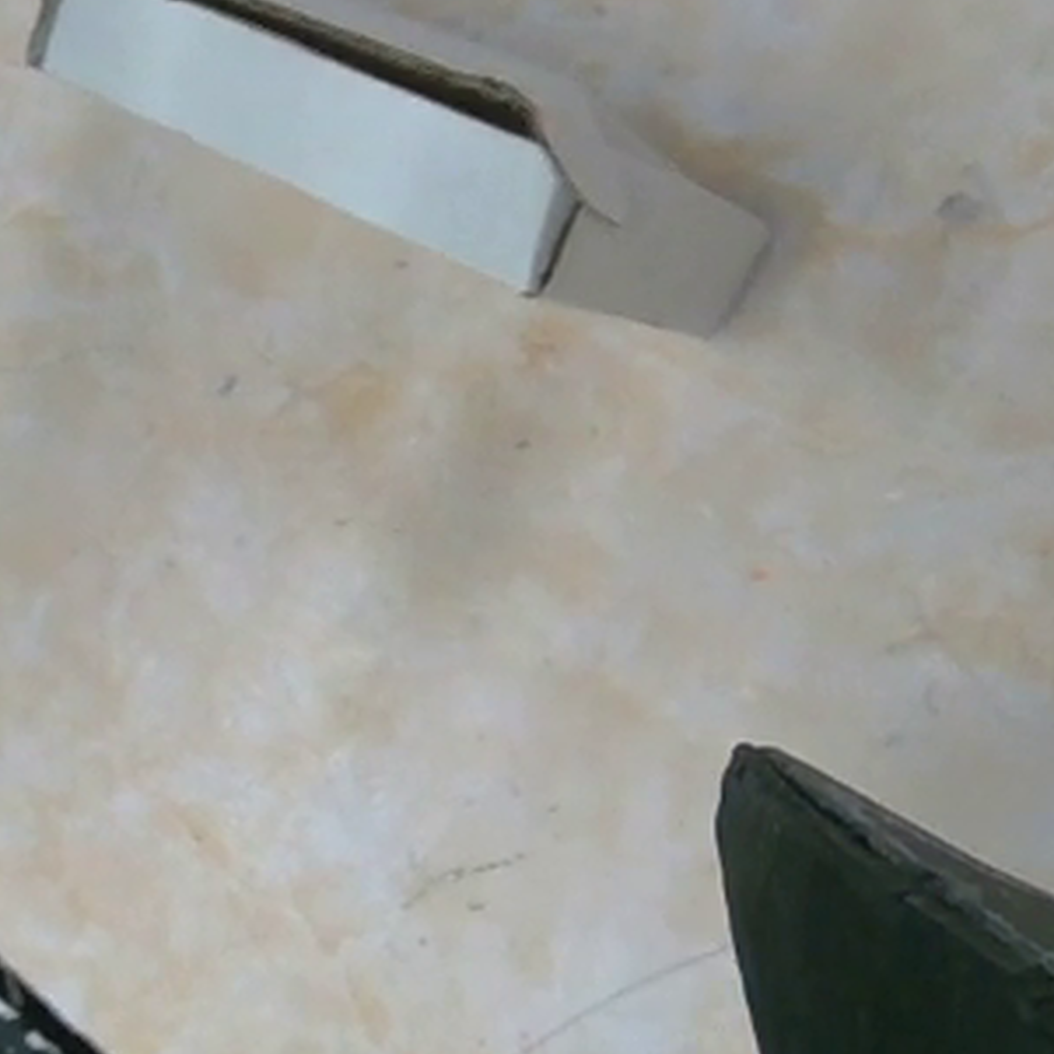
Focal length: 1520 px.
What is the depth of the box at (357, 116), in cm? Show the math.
Physical size ~ 3.4 cm
Endpoints: (321, 196), (403, 18)
Size in the image = sqrt((403 - 321)**2 + (196 - 18)**2) = 196 px
Distance = focal length * physical size / size in the image = 1520 * 3.4 / 196 = 26.4 cm
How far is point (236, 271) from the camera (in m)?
0.374
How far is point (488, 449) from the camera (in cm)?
33.6
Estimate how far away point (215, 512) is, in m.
0.375
